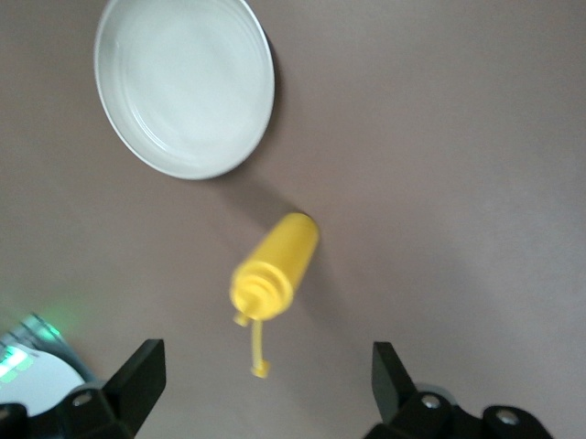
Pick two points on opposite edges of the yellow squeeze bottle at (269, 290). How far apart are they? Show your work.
Real span ≈ 5.3 cm
Edge pixels: (233, 277), (292, 299)
Span in the image = √((292 - 233)² + (299 - 277)²) = 63 px
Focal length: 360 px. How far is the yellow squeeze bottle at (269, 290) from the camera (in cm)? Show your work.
Depth = focal length × real span / span in the image = 360 × 5.3 / 63 = 30.3 cm
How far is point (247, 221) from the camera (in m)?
0.421
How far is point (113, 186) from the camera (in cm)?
45.0
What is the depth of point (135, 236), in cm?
46.9
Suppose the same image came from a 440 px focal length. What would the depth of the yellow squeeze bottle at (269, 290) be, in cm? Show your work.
Depth = focal length × real span / span in the image = 440 × 5.3 / 63 = 37.0 cm
